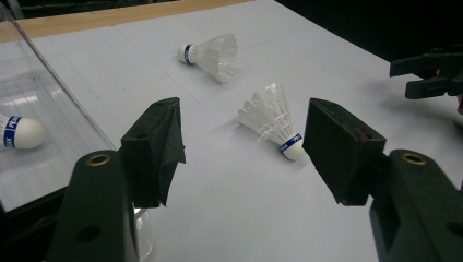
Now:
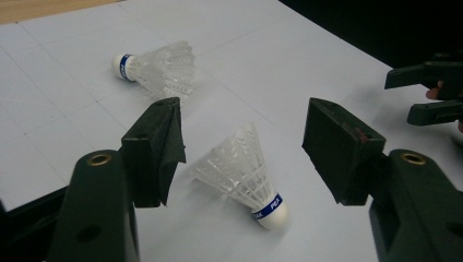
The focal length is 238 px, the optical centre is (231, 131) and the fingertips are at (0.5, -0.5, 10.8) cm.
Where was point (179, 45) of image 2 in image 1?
[227, 37]
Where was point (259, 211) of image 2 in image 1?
[285, 143]
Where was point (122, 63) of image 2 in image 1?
[187, 49]
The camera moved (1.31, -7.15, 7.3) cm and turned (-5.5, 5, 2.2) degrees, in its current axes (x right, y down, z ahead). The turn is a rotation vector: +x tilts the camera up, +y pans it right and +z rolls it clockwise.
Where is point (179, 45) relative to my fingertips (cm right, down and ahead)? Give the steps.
Match in image 1: (227, 37)
Lens distortion: small
Corrected for the turn = (227, 37) rotated by (5.5, -5, -2.2) degrees = (201, 9)
Disparity in y = 9 - 45 = -36 px
Pixels from centre = 9 - 131 = -122 px
Depth = (focal length * move down - pixels from centre * move ahead) / disparity = (238 * (-7.15) - (-122) * 7.3) / (-36) = (-1701.7 - (-890.6)) / (-36) = -811.1 / (-36) = 22.5 cm
Right of the camera = (x - centre x) * depth / focal length = (179 - 231) * 22.5 / 238 = -4.9 cm
Down from the camera = (y - centre y) * depth / focal length = (45 - 131) * 22.5 / 238 = -8.1 cm
Offset = (right, down, depth) - fingertips = (-4.9, -8.1, 22.5) - (0.5, -0.5, 10.8) = (-5.4, -7.6, 11.7) cm
Is that point where the fingertips would close? no
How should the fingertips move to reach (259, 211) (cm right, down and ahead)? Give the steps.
Match in image 1: (285, 143)
Lens distortion: small
Corrected for the turn = (285, 143) rotated by (5.5, -5, -2.2) degrees = (264, 118)
Disparity in y = 118 - 211 = -93 px
Pixels from centre = 118 - 131 = -13 px
Depth = (focal length * move down - pixels from centre * move ahead) / disparity = (238 * (-7.15) - (-13) * 7.3) / (-93) = (-1701.7 - (-94.9)) / (-93) = -1606.8 / (-93) = 17.3 cm
Right of the camera = (x - centre x) * depth / focal length = (259 - 231) * 17.3 / 238 = 2.0 cm
Down from the camera = (y - centre y) * depth / focal length = (211 - 131) * 17.3 / 238 = 5.8 cm
Offset = (right, down, depth) - fingertips = (2.0, 5.8, 17.3) - (0.5, -0.5, 10.8) = (1.5, 6.3, 6.5) cm
Is that point where the fingertips would close? no
